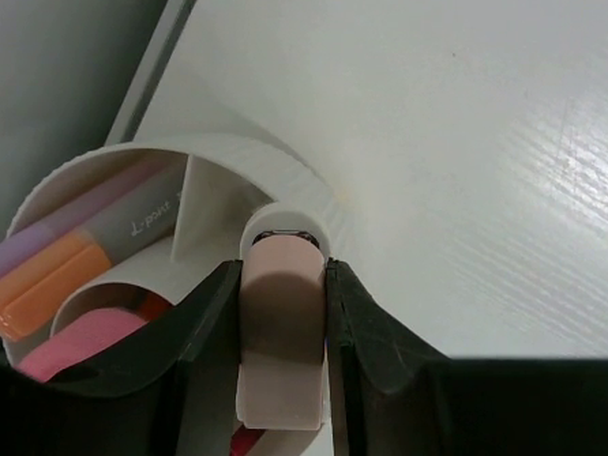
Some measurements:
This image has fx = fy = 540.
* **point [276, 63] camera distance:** 268 mm.
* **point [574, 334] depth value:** 269 mm.
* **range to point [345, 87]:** 264 mm.
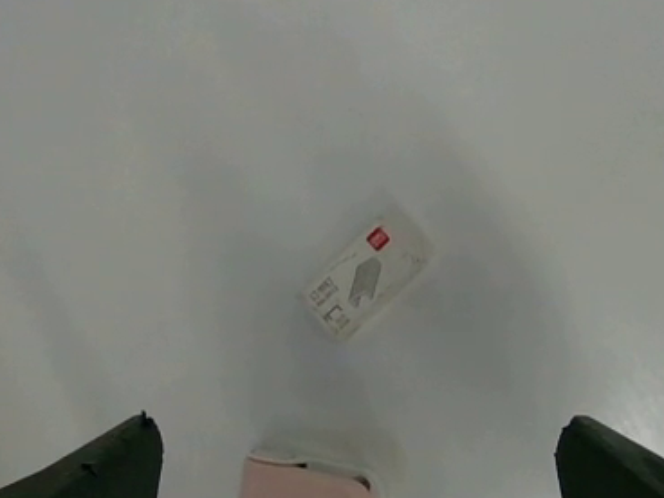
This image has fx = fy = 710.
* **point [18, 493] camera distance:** 100 mm.
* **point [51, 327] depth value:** 382 mm.
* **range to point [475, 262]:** 326 mm.
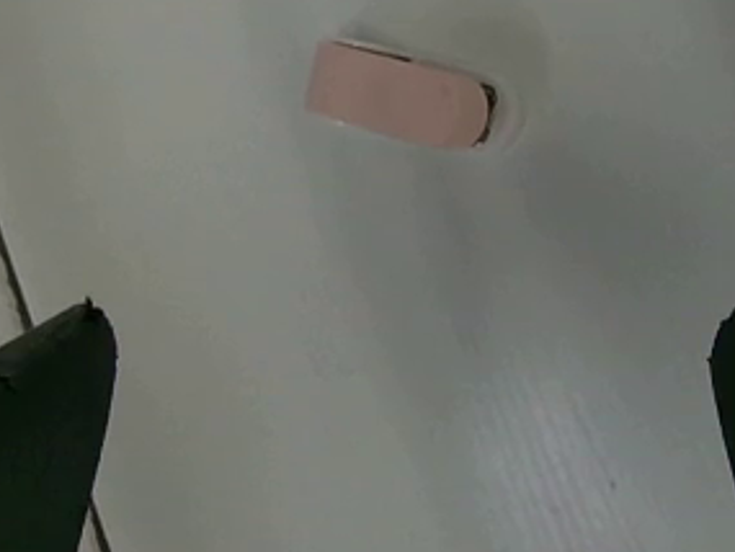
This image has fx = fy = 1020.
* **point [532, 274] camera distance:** 310 mm.
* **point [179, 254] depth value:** 374 mm.
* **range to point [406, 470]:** 338 mm.
